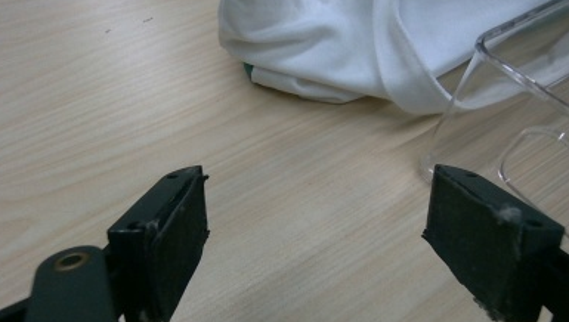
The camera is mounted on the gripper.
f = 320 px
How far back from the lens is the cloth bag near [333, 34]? The cloth bag near [333, 34] sits about 18.4 centimetres away.
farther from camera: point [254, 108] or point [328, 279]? Point [254, 108] is more distant.
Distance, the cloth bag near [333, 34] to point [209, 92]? About 9.1 centimetres.
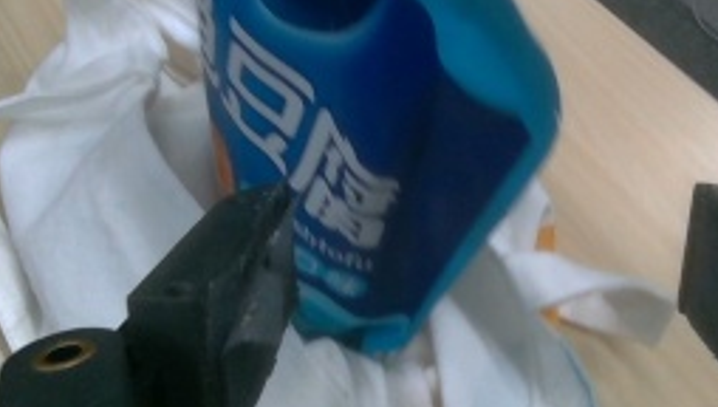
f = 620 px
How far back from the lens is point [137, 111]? Point [137, 111] sits about 25.6 centimetres away.
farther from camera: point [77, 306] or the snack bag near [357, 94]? Point [77, 306] is more distant.
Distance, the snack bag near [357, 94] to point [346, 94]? About 0.4 centimetres.
